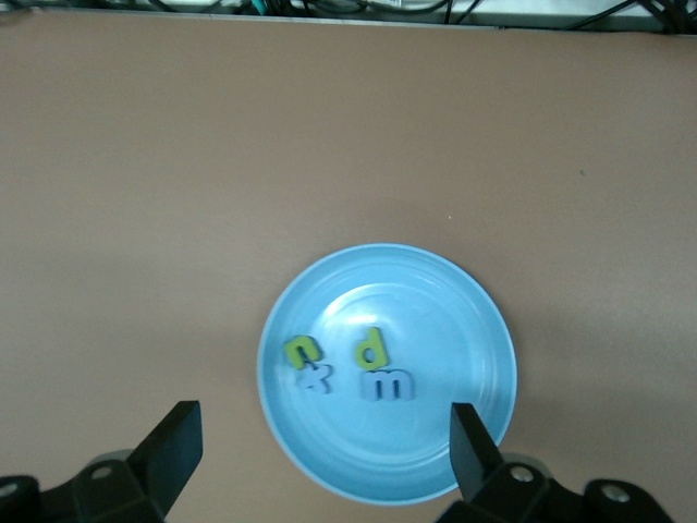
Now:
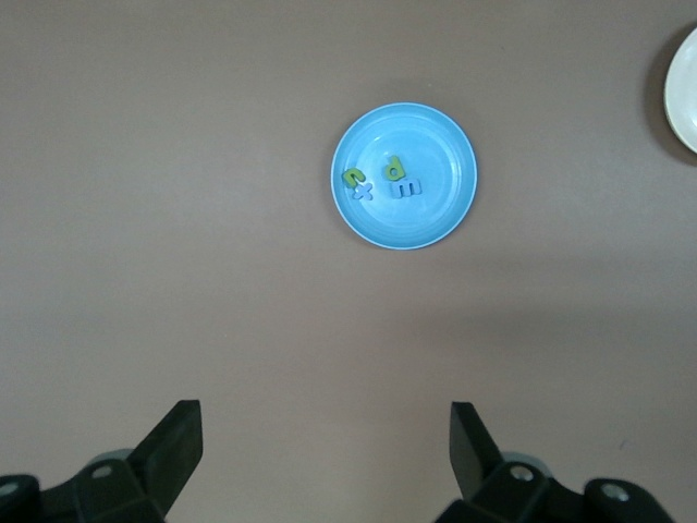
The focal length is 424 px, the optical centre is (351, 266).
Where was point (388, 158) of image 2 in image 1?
[364, 329]
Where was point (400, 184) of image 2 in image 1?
[377, 379]
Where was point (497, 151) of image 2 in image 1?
[558, 348]
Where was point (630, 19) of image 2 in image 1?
out of view
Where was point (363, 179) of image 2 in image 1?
[317, 357]
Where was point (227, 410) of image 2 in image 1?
out of view
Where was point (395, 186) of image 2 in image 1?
[369, 381]
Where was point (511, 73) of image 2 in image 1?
[595, 217]
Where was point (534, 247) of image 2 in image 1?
out of view
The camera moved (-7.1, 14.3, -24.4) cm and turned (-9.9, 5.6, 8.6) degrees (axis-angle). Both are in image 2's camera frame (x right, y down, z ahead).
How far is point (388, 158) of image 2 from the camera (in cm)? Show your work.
Match in image 1: (364, 329)
Lens distortion: small
Without the rotation = (364, 329) rotated by (9.9, -5.6, -8.6) degrees = (326, 256)
Parallax in y = 256 - 158 = 98 px
Pixels from centre = 256 - 266 = -10 px
Depth = (focal length · move down - pixels from centre · move ahead) / parallax = (424 · 14.3 - (-10) · (-24.4)) / 98 = (6063.2 - 244) / 98 = 5819.2 / 98 = 59.4 cm
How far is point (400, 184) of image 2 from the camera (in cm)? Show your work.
Match in image 1: (377, 379)
Lens distortion: small
Without the rotation = (377, 379) rotated by (9.9, -5.6, -8.6) degrees = (346, 301)
Parallax in y = 301 - 184 = 117 px
Pixels from centre = 301 - 266 = 35 px
Depth = (focal length · move down - pixels from centre · move ahead) / parallax = (424 · 14.3 - 35 · (-24.4)) / 117 = (6063.2 - (-854)) / 117 = 6917.2 / 117 = 59.1 cm
